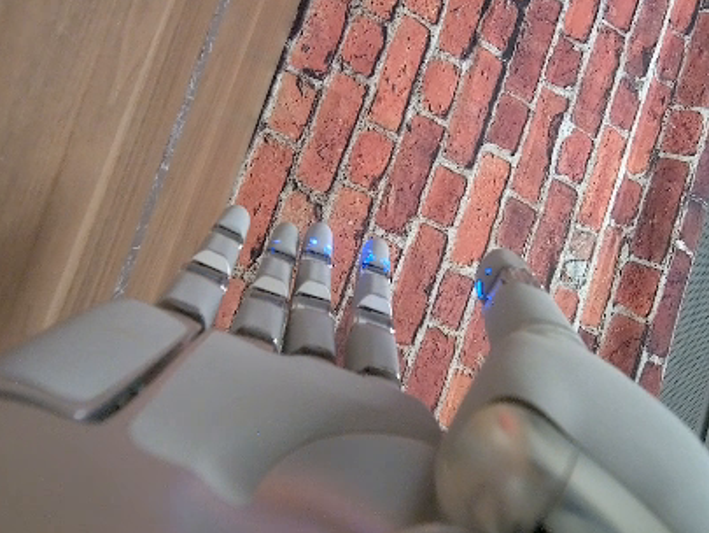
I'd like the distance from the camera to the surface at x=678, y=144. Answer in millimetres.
Estimated at 726 mm.
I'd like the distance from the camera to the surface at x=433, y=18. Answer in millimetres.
Estimated at 637 mm.
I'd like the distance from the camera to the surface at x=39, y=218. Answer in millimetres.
Estimated at 194 mm.
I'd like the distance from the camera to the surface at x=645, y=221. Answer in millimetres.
Estimated at 722 mm.
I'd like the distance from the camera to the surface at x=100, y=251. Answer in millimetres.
Estimated at 263 mm.
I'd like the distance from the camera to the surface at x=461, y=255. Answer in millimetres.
Estimated at 640 mm.
